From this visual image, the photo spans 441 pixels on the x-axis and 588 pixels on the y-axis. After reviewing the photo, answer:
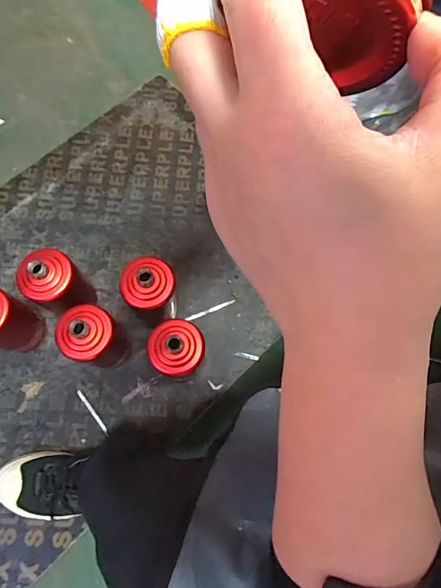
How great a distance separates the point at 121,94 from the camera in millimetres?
1000

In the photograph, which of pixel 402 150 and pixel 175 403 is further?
pixel 175 403

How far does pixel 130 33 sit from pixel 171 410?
3.263ft

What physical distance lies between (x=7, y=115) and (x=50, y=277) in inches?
25.46

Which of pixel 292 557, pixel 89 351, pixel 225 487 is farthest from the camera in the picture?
pixel 89 351

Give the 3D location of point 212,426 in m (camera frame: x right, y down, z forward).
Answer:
(-0.014, 0.232, 0.694)

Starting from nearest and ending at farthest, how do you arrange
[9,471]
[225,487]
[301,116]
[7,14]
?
1. [301,116]
2. [225,487]
3. [9,471]
4. [7,14]

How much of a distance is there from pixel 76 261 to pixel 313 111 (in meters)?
0.73

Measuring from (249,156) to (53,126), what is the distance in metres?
1.02

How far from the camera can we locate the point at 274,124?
107 mm

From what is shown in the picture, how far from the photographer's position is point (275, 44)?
0.10 m

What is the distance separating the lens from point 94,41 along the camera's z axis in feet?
3.44

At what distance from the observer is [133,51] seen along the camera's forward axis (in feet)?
3.50

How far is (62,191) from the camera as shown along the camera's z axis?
80.2cm

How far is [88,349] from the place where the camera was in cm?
55.8

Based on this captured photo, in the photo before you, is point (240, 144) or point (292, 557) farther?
point (292, 557)

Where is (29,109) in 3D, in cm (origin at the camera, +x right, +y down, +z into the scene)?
(-47.7, -46.0, 99.3)

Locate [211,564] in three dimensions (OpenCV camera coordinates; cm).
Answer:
(-0.4, 13.6, 20.1)

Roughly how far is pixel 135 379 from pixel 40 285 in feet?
0.81

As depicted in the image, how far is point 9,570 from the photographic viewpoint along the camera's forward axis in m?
0.62

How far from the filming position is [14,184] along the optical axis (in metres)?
0.80

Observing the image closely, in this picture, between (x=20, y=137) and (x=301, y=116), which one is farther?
(x=20, y=137)

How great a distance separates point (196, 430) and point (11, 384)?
0.34 m
